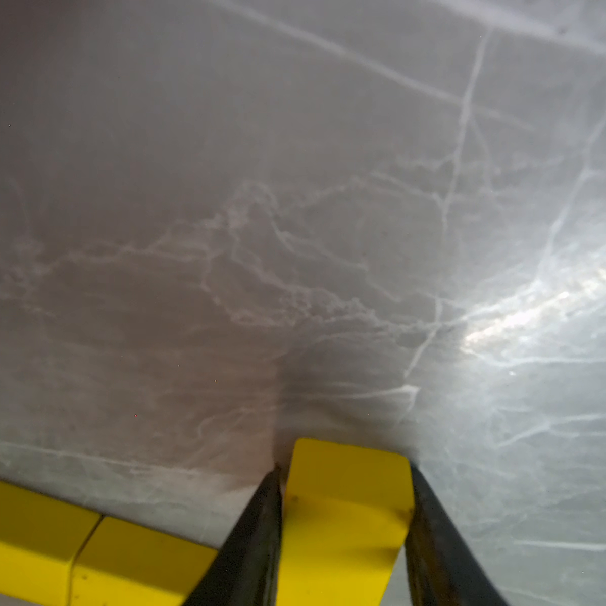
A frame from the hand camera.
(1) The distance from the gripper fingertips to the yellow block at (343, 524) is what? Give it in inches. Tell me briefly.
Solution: Around 0.5 inches, I'd say.
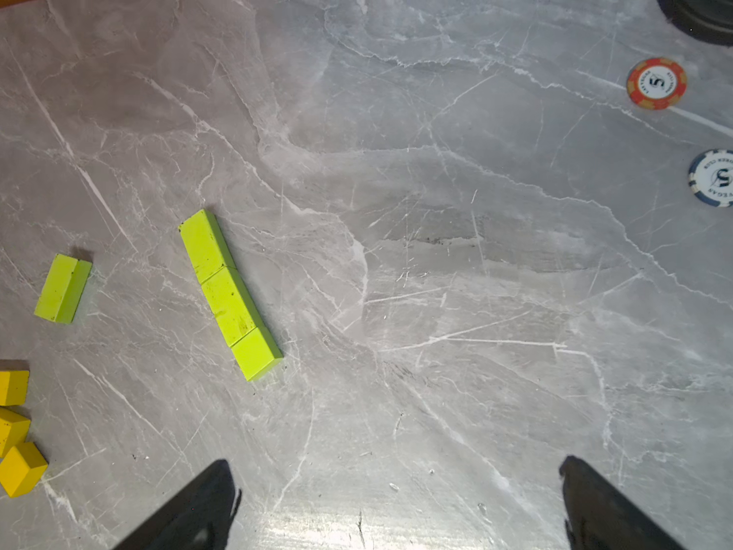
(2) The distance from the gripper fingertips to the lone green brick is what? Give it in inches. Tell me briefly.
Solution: Around 16.0 inches, I'd say.
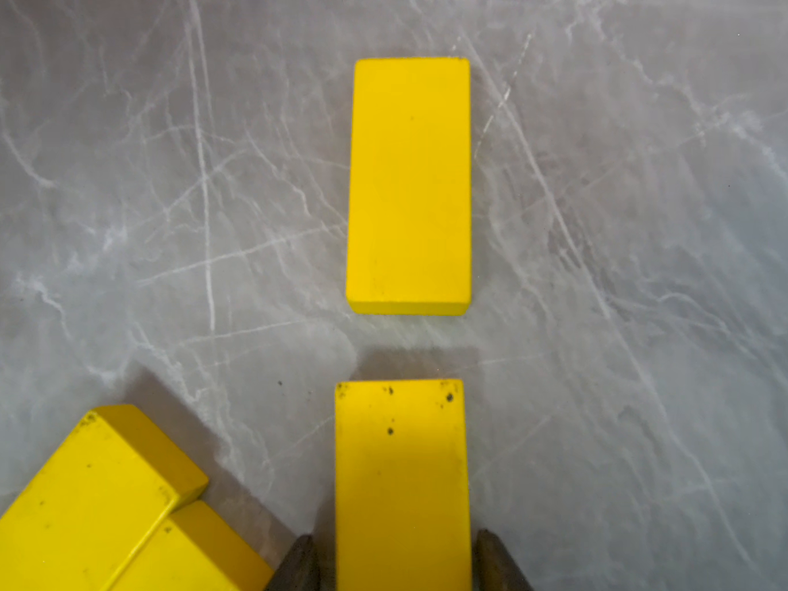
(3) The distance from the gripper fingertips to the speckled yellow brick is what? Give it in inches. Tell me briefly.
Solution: Around 0.4 inches, I'd say.
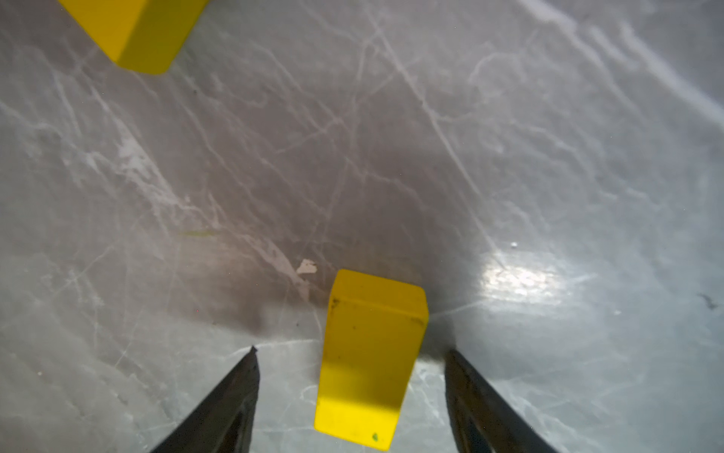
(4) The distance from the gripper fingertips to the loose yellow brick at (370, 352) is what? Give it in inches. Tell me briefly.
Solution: Around 0.7 inches, I'd say.
